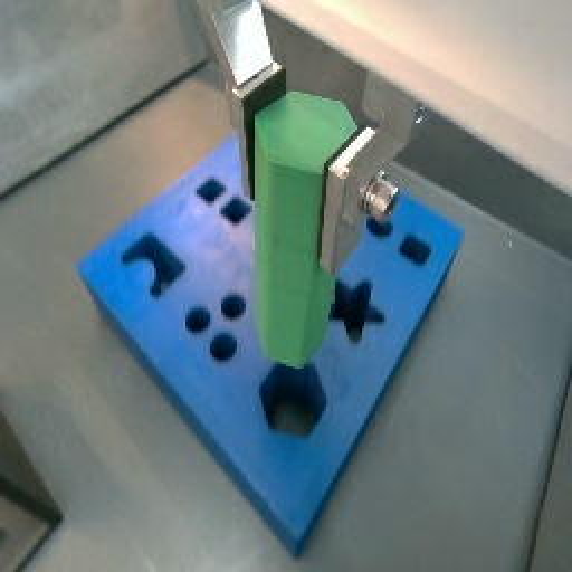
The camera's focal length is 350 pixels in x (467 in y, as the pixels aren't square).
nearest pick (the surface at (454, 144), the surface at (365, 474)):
The surface at (365, 474).
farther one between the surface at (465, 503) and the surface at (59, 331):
The surface at (59, 331).
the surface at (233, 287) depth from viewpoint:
0.272 m.
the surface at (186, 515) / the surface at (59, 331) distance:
0.176 m.
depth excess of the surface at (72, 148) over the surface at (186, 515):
0.202 m.
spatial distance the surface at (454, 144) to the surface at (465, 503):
0.271 m.
